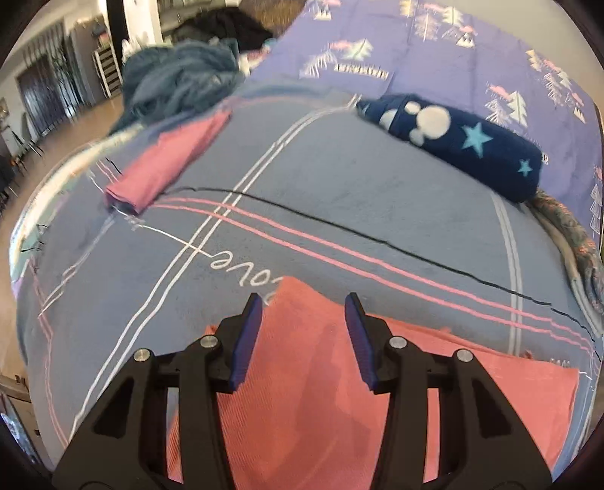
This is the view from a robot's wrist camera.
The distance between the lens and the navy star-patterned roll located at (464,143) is 11.0 inches.
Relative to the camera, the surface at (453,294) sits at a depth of 6.3 inches.
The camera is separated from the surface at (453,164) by 11.9 inches.
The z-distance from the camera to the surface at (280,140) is 11.4 inches.
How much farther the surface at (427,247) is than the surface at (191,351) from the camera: 4.7 inches.
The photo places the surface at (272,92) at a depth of 18.8 inches.
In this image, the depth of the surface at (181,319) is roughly 5.9 inches.
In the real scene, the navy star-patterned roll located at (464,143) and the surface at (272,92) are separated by 17.1 inches, point to point.
